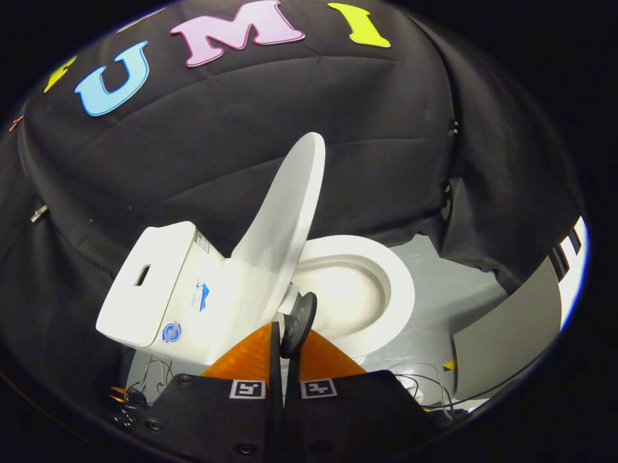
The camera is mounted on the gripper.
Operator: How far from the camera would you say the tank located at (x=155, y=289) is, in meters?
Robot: 0.312
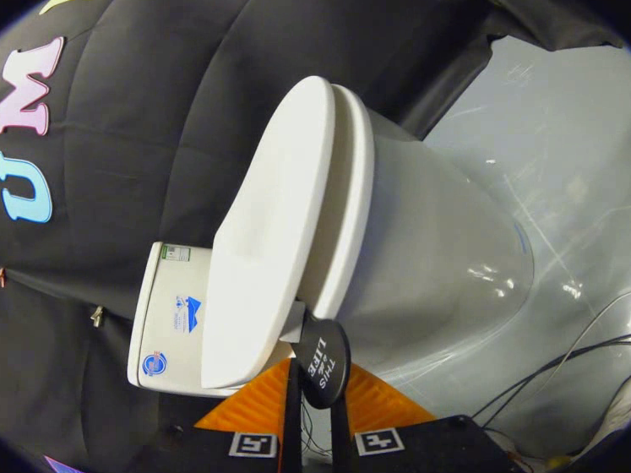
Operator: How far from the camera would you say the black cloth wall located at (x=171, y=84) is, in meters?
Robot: 0.468
